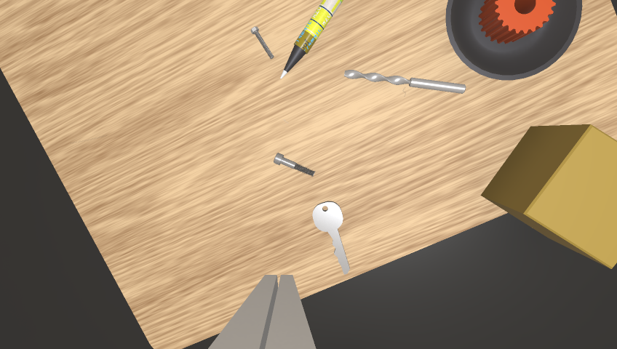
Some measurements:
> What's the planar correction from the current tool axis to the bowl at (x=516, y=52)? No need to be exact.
Right by 13 cm, up by 6 cm.
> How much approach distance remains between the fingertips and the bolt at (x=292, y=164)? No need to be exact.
14 cm.
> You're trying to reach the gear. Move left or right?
Right.
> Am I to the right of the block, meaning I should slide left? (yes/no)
No.
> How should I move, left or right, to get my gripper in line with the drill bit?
Right.
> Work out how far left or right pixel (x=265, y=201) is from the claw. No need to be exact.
Left by 3 cm.
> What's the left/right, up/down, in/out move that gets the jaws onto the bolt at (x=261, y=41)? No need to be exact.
Left by 3 cm, up by 6 cm, forward by 17 cm.
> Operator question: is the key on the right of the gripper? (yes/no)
Yes.
